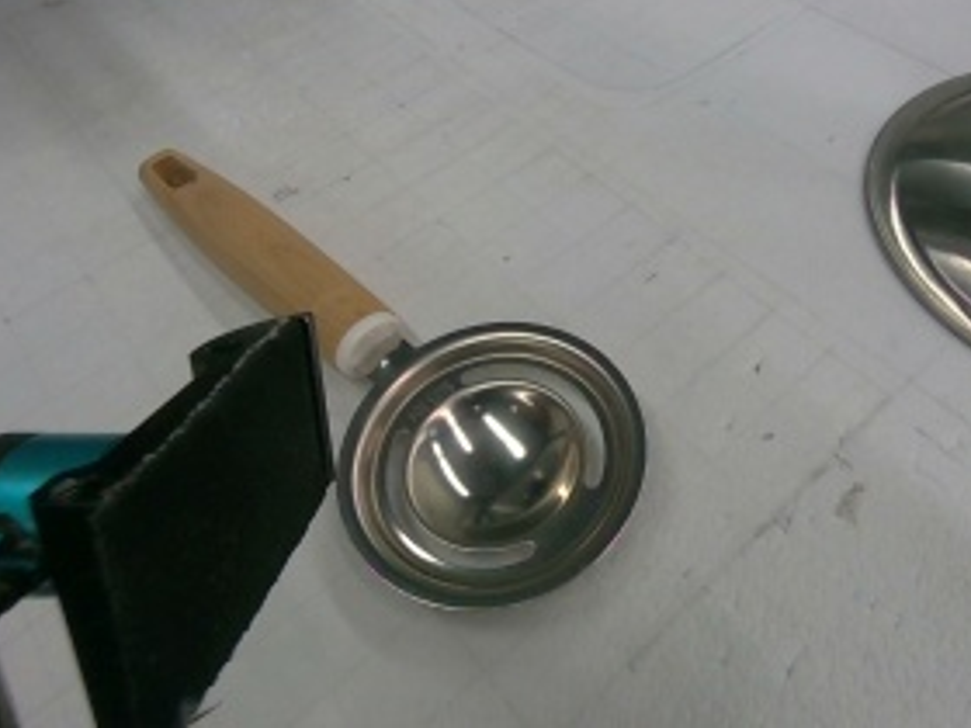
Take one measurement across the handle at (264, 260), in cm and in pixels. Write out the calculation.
Real size ≈ 2.0 cm
Edge pixels: (244, 285), (291, 229)
Apparent size = sqrt((291 - 244)^2 + (285 - 229)^2) = 73 px
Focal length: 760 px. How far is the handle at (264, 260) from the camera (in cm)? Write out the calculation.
Depth = focal length * real size / apparent size = 760 * 2.0 / 73 = 20.8 cm
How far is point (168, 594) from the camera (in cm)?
6.2
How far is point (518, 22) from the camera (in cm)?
31.0
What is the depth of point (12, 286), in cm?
23.5
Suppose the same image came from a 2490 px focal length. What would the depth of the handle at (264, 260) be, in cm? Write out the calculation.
Depth = focal length * real size / apparent size = 2490 * 2.0 / 73 = 68.2 cm
